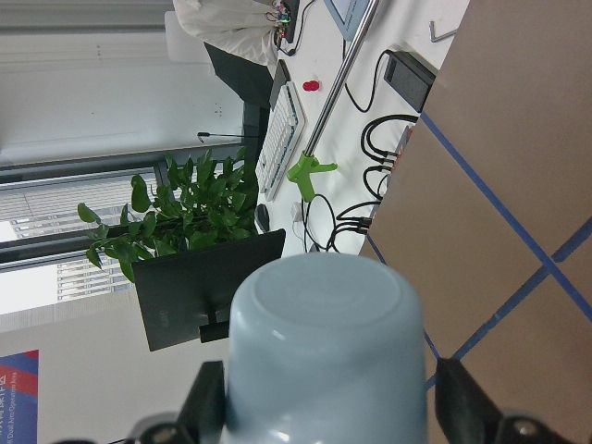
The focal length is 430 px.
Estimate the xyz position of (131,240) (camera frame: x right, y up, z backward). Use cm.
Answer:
(-106.8, -11.6, -276.8)

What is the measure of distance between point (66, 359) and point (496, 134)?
2.457 metres

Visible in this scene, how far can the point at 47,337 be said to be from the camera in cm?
233.7

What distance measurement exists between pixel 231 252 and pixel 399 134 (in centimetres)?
41.0

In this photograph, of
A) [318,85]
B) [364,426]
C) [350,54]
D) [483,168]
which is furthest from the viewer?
[318,85]

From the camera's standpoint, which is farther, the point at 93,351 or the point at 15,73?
the point at 15,73

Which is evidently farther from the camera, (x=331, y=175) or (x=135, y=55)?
(x=135, y=55)

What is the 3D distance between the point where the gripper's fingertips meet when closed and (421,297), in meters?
0.469

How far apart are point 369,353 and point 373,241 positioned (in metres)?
0.593

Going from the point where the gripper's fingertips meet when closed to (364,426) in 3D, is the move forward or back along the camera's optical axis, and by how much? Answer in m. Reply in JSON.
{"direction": "back", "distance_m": 0.046}

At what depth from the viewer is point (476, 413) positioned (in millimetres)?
116

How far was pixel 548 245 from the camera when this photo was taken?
1.300ft

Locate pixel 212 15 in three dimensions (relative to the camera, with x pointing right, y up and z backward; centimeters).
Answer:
(-25.4, 61.3, -127.4)

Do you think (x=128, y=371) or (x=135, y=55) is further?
(x=135, y=55)

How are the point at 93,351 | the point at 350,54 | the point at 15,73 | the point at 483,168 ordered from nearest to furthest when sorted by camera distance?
the point at 483,168 < the point at 350,54 < the point at 93,351 < the point at 15,73

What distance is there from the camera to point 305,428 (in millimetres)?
115

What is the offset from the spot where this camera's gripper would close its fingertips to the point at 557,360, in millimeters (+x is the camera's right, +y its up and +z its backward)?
(235, -74, -247)

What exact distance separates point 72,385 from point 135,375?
0.303 m

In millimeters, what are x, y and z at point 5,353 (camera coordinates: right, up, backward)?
(-1535, -691, -2240)

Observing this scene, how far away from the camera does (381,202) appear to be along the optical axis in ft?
2.139

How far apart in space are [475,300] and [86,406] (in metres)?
2.200

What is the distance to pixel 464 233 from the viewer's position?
0.497 metres

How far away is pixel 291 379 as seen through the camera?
11.4 cm

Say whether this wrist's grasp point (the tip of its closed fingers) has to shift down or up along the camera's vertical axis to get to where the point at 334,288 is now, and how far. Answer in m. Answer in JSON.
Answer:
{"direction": "up", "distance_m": 0.037}

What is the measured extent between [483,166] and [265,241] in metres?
0.529

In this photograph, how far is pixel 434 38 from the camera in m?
0.596

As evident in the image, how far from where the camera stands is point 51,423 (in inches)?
80.31
